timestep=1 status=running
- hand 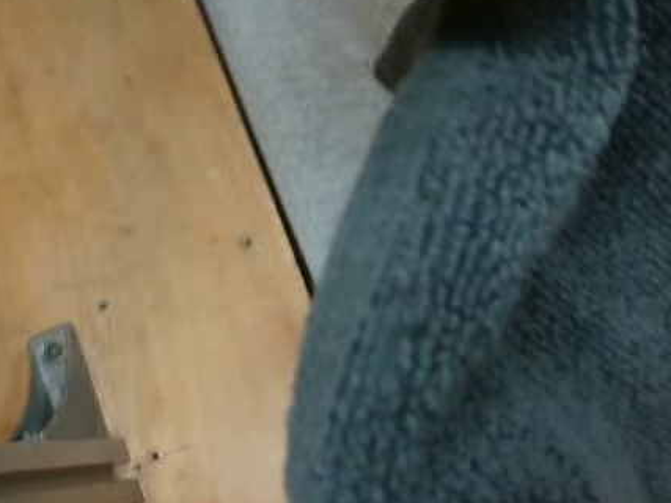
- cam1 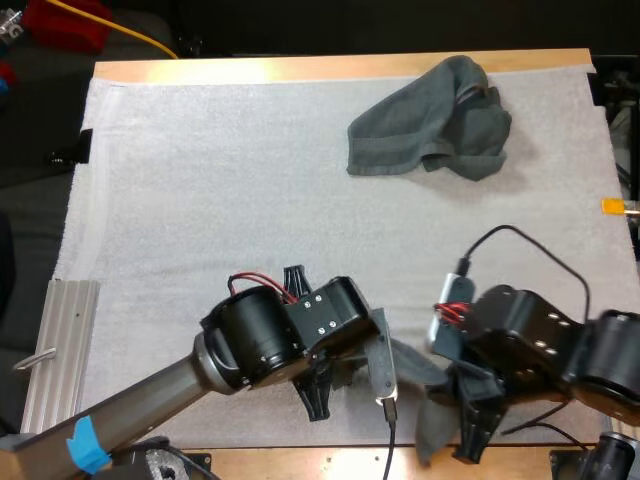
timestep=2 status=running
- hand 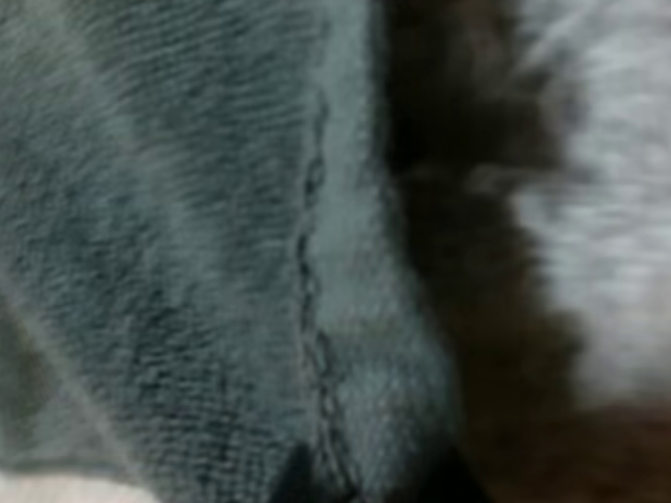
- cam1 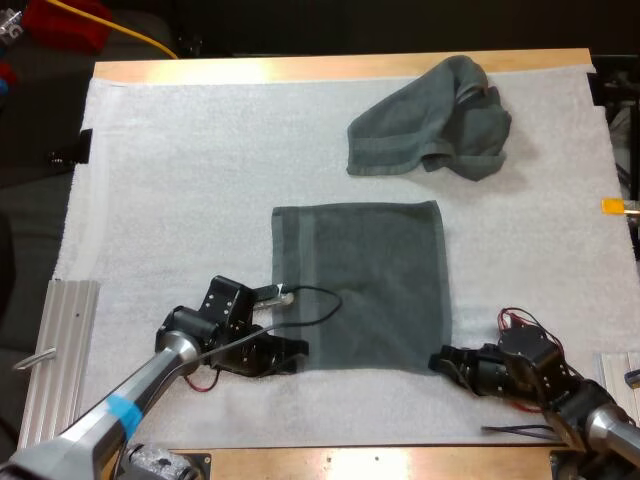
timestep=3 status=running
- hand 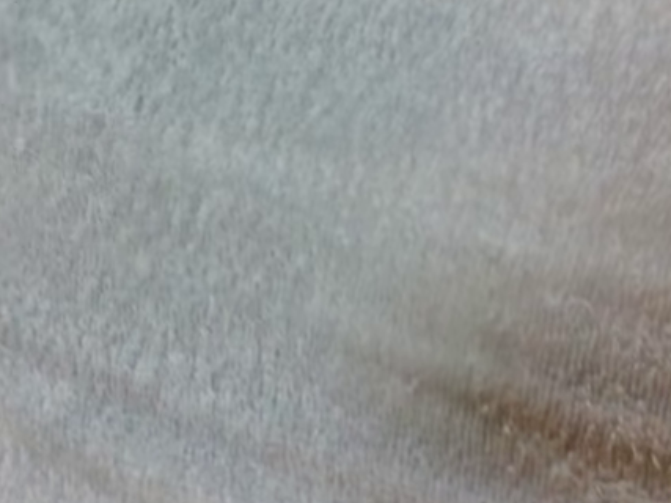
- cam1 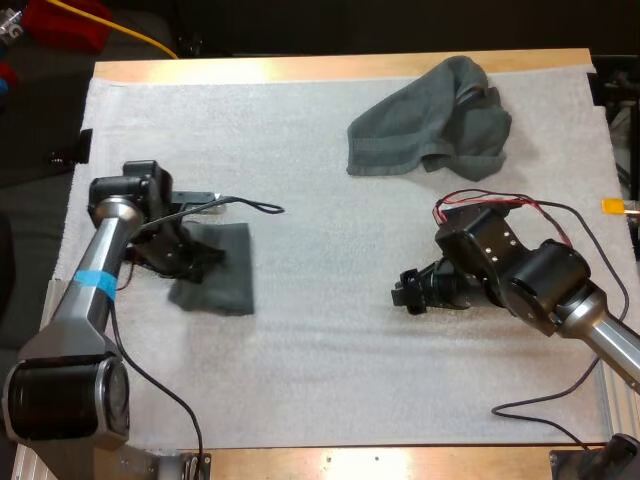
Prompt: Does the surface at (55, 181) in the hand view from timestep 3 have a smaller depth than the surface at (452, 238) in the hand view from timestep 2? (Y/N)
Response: N

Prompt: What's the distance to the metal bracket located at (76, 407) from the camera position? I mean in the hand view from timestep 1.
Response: 40.2 centimetres

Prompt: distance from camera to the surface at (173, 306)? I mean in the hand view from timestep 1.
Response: 40.2 centimetres

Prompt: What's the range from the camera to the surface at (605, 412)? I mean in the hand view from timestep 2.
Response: 9.5 centimetres

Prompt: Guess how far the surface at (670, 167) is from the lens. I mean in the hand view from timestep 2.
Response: 8.7 centimetres

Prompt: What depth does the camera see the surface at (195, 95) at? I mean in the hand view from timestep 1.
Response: 41.6 centimetres

